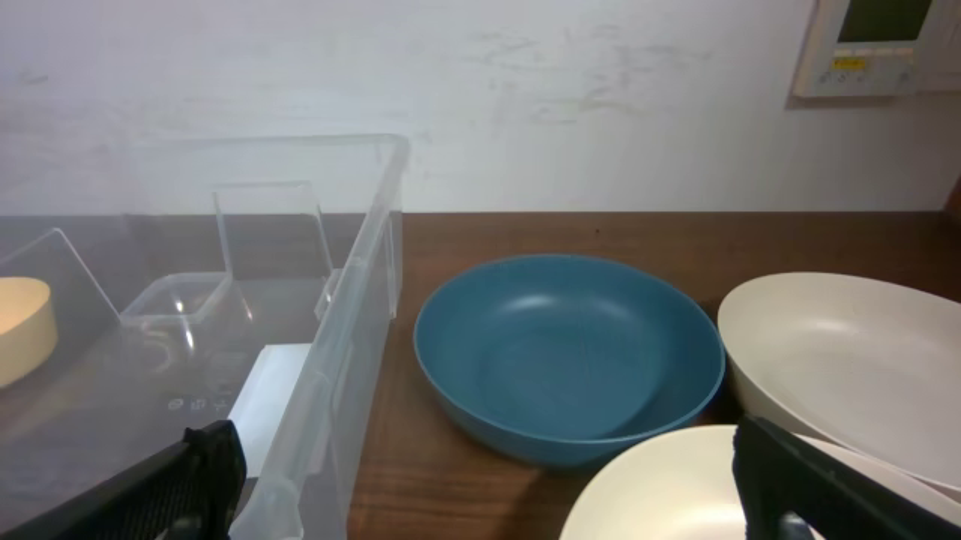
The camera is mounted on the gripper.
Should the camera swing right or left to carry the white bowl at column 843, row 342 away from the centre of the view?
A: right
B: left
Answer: B
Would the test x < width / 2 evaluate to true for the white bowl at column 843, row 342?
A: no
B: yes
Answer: A
